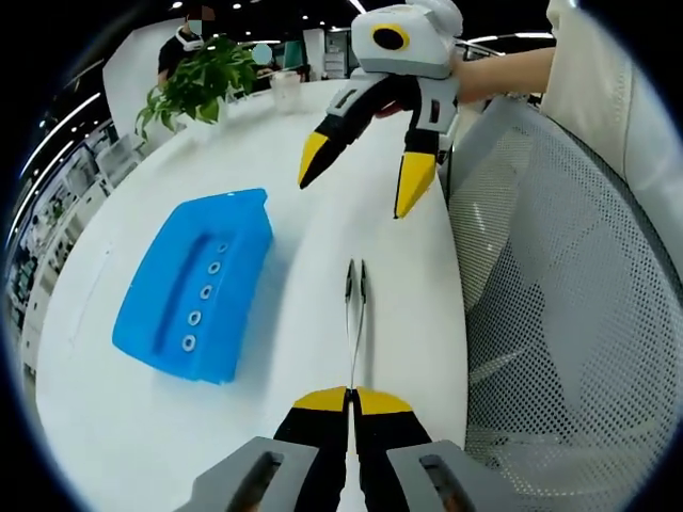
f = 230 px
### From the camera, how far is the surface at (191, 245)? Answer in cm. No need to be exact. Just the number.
21

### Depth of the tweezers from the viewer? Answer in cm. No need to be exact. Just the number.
18

